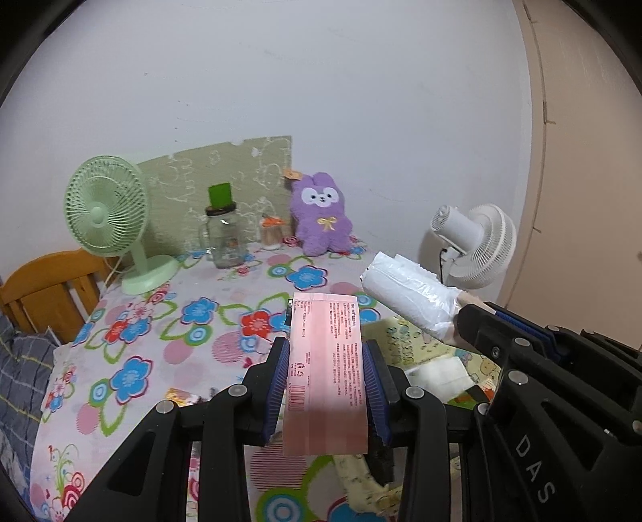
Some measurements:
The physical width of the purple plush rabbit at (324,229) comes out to 11.7 centimetres.
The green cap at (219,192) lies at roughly 46.6 centimetres from the camera.
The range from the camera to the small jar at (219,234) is 49.4 centimetres.
